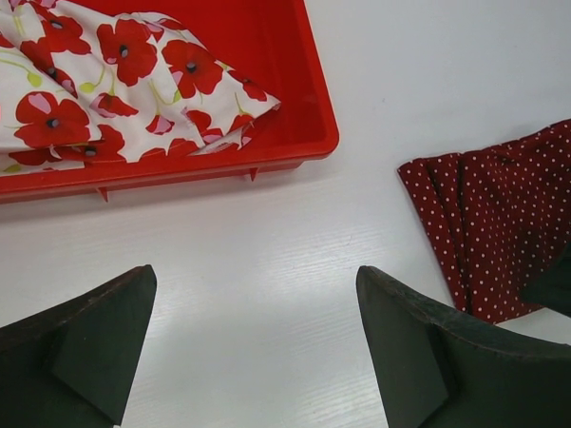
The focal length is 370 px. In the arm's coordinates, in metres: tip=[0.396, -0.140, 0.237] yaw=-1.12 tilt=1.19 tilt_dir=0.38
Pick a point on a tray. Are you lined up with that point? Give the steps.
Tray: at (263, 37)
Going straight down, the gripper lands at: (220, 315)
Offset right in the image ≈ 0.037 m
Offset up in the image ≈ 0.321 m
Image right, in the arm's axes = (cos(yaw), sin(yaw)) = (cos(-1.12), sin(-1.12)) = (0.436, -0.900)
Image up, in the arm's axes = (-sin(yaw), cos(yaw)) = (0.900, 0.436)
Move = offset right × image right + offset up × image up = 0.037 × (0.436, -0.900) + 0.321 × (0.900, 0.436) = (0.305, 0.107) m
Target = tip + move = (0.396, -0.140) + (0.305, 0.107) = (0.701, -0.033) m
Distance to move = √(0.305² + 0.107²) = 0.323 m
Lined up (within 0.02 m)? 0.323 ≥ 0.02, so no
